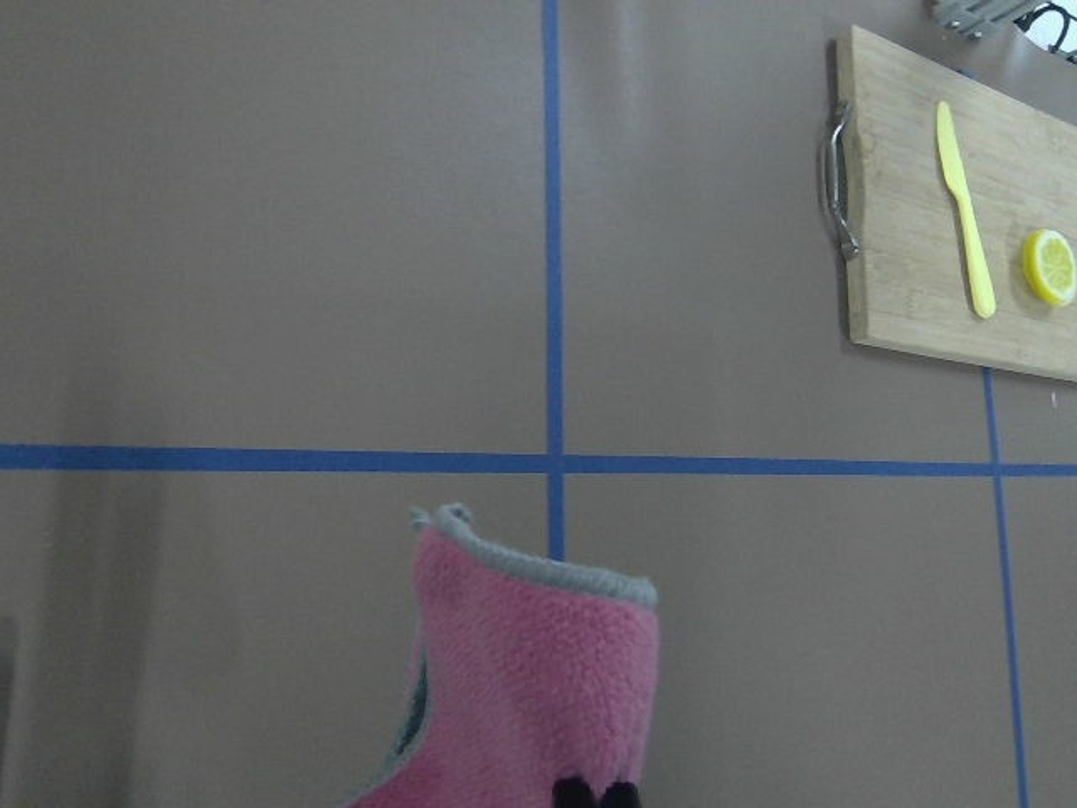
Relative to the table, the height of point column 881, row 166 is 1.7 cm.
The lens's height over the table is 37.1 cm.
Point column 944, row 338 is 1.7 cm above the table.
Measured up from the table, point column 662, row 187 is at 0.0 cm.
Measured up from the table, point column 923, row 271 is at 1.7 cm.
